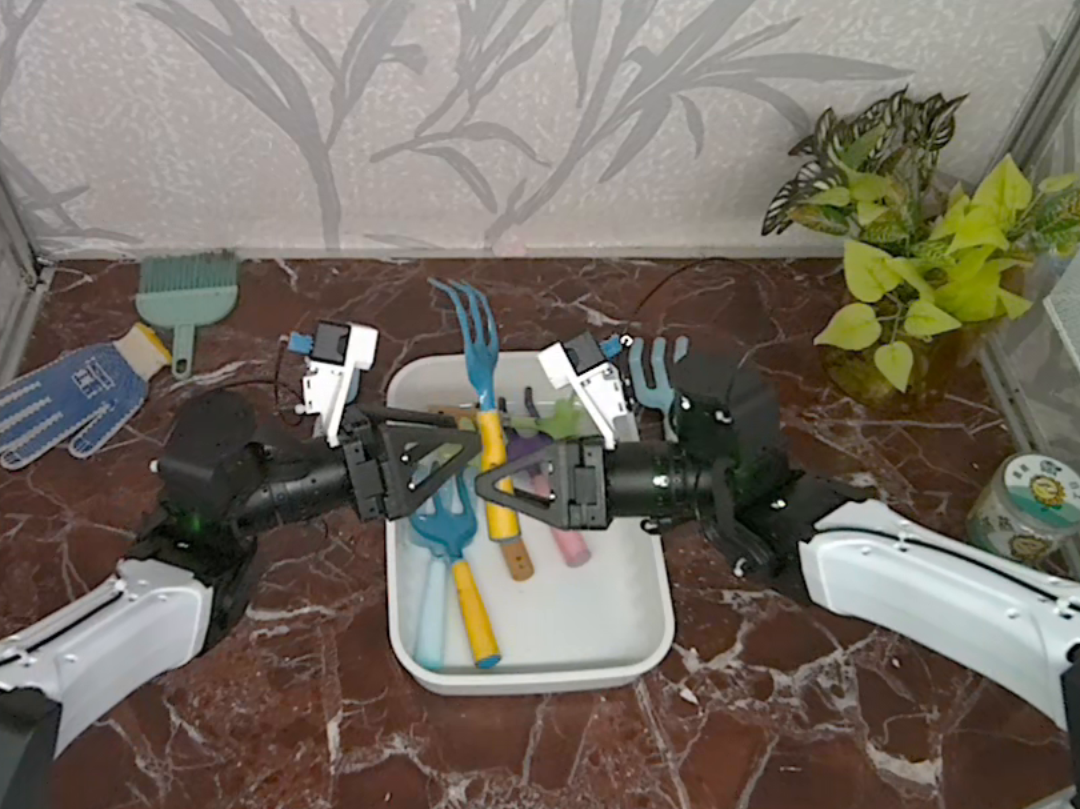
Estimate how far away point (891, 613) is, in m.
0.579
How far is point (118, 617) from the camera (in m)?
0.566
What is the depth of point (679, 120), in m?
1.128
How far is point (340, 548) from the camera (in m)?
0.976
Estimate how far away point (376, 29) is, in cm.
103.4
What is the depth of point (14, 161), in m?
1.154
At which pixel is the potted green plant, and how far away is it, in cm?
(935, 260), 90.2 cm
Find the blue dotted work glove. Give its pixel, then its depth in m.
(96, 388), 1.099 m
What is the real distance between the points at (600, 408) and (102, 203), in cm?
75.1
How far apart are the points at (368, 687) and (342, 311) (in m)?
0.455
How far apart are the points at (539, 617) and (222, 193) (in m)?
0.640
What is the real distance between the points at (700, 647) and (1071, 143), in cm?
69.0
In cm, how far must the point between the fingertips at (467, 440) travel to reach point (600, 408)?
10.6
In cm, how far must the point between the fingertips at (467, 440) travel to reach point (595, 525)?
12.4
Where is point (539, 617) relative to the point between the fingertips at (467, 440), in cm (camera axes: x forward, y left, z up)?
16.6, -7.1, -18.5
